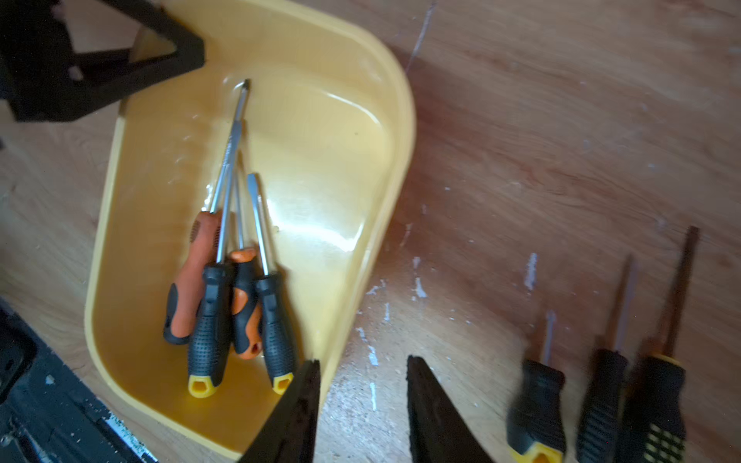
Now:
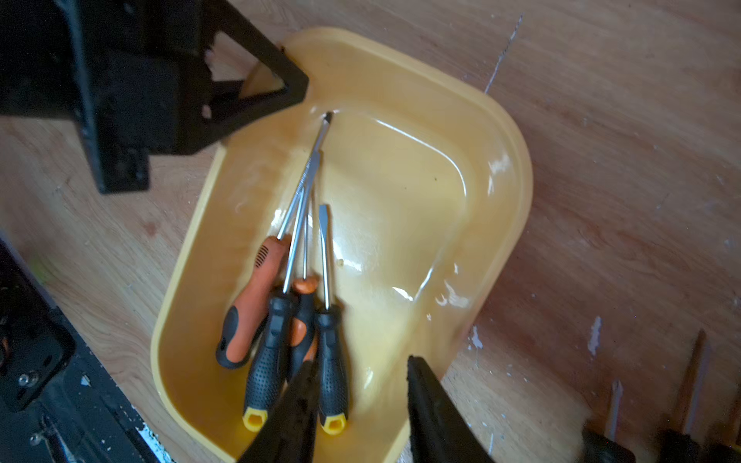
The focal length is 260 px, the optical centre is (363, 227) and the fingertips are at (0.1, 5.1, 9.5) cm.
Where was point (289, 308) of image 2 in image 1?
[222, 277]
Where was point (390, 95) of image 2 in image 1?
[293, 51]
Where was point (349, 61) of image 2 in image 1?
[238, 15]
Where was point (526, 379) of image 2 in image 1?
[468, 321]
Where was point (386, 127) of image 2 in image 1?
[304, 88]
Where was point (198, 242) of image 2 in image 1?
[116, 218]
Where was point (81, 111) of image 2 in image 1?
out of view
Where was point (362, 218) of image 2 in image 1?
[293, 182]
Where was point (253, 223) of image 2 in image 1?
[185, 201]
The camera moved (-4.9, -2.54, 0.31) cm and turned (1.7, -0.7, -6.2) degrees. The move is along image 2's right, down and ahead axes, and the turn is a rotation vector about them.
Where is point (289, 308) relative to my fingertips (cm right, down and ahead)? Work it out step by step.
Match in image 1: (222, 277)
Lens distortion: small
Without the rotation = (222, 277) rotated by (-1.7, 0.7, 6.2) degrees = (220, 269)
Parallax in x = 220 − 289 = -69 px
Pixels from centre = 220 − 363 = -143 px
Depth = (focal length × move right − pixels from centre × move ahead) / parallax = (260 × (-4.9) − (-143) × 0.31) / (-69) = (-1274 − (-44.33)) / (-69) = -1229.67 / (-69) = 17.8 cm
Right of the camera ≈ -5.1 cm
Down from the camera ≈ 5.2 cm
Offset = (right, down, depth) − fingertips = (-5.1, 5.2, 17.8) − (0.1, 5.1, 9.5) = (-5.2, 0.1, 8.3) cm
Between the fingers? no
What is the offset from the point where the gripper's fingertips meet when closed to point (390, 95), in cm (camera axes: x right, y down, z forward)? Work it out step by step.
Match in image 1: (293, 51)
Lens distortion: small
Without the rotation = (293, 51) rotated by (-1.7, 0.7, 6.2) degrees = (316, 56)
Parallax in x = 316 − 390 = -74 px
Pixels from centre = 316 − 363 = -47 px
Depth = (focal length × move right − pixels from centre × move ahead) / parallax = (260 × (-4.9) − (-47) × 0.31) / (-74) = (-1274 − (-14.57)) / (-74) = -1259.43 / (-74) = 17.0 cm
Right of the camera ≈ 1.8 cm
Down from the camera ≈ -8.0 cm
Offset = (right, down, depth) − fingertips = (1.8, -8.0, 17.0) − (0.1, 5.1, 9.5) = (1.7, -13.1, 7.5) cm
Between the fingers? no
